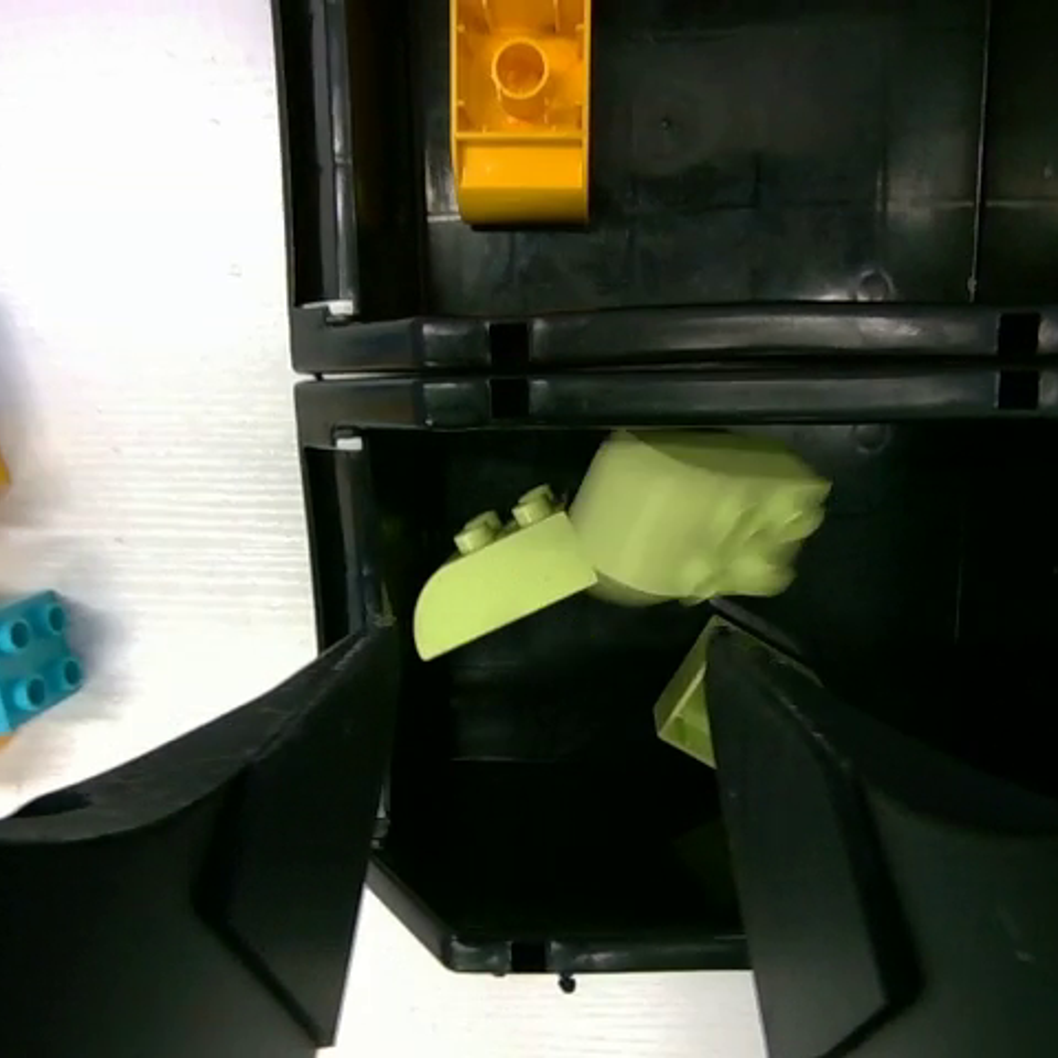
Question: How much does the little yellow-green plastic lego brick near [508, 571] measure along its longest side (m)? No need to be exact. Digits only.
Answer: 0.04

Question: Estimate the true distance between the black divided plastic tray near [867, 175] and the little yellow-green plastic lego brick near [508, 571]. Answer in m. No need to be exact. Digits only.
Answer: 0.13

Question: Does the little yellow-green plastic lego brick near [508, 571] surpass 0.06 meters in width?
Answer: No.

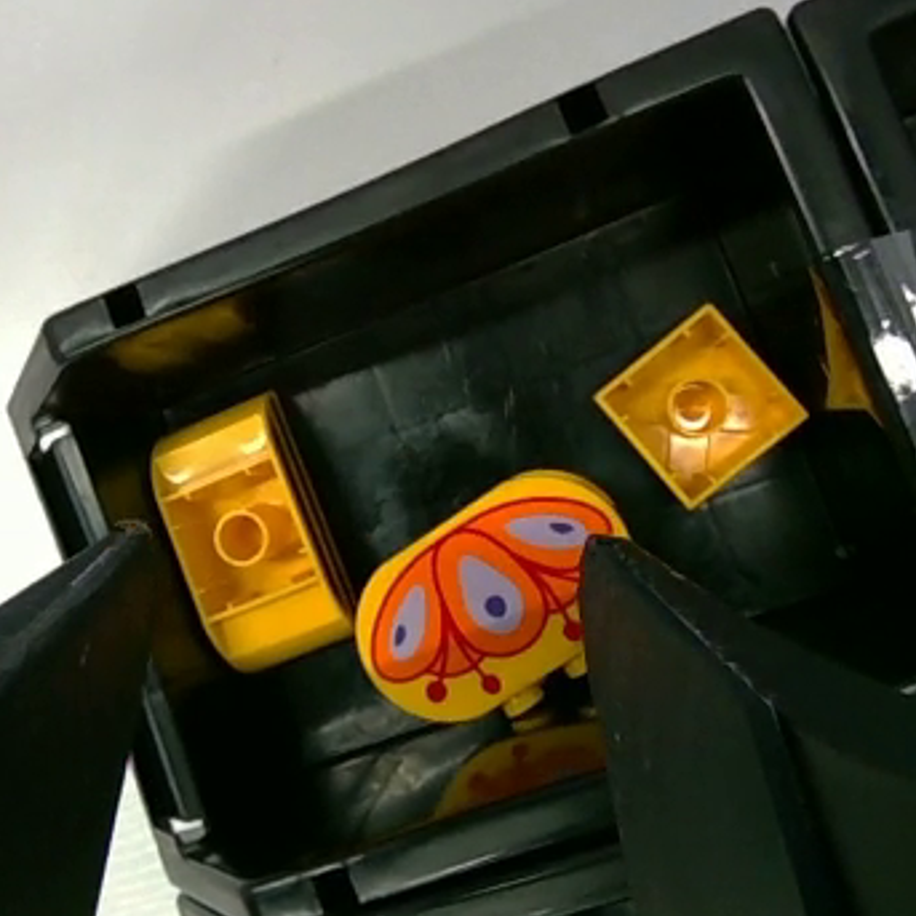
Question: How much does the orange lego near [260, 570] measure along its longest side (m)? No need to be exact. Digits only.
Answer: 0.06

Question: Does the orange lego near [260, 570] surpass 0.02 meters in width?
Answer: Yes.

